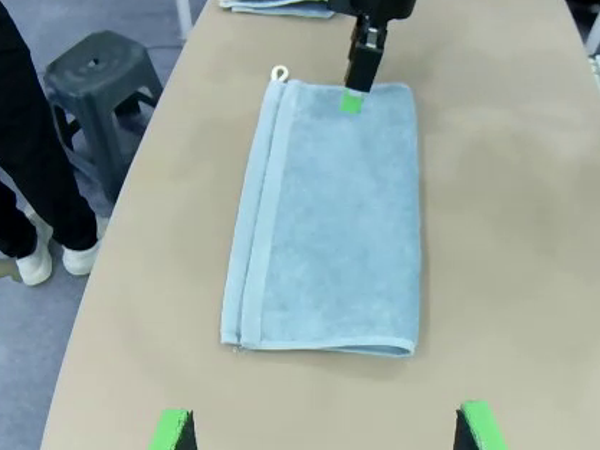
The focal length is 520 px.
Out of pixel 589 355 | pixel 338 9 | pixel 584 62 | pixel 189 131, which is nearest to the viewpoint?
pixel 589 355

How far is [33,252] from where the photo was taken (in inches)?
54.40

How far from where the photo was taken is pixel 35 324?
138.8 centimetres

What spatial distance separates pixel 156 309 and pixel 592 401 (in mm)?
421

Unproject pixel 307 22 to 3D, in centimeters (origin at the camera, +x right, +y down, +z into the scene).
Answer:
(0.8, -29.4, 71.8)

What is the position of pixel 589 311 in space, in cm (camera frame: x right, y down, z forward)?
(29.4, 8.2, 46.9)

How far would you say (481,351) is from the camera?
0.447 meters

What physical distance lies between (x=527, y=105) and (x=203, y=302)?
1.562 feet

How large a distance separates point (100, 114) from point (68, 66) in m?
0.187

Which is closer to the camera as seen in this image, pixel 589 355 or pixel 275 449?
pixel 275 449

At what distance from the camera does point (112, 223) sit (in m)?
0.524

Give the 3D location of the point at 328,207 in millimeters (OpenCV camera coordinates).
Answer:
(29, -18, 527)

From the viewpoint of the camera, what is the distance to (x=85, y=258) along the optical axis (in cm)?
142.4

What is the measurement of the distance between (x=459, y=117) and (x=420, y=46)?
0.142 meters

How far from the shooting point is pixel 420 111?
617 mm

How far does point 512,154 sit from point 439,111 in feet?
0.341

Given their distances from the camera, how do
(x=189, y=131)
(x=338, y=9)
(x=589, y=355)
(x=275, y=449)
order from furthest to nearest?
(x=189, y=131) → (x=338, y=9) → (x=589, y=355) → (x=275, y=449)

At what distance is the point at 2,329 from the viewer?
4.502 feet

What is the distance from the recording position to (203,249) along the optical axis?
50.6 centimetres

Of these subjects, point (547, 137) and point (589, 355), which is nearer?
point (589, 355)

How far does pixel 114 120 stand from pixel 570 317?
1.317 meters

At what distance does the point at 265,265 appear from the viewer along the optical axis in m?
0.491

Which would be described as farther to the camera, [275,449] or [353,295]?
[353,295]
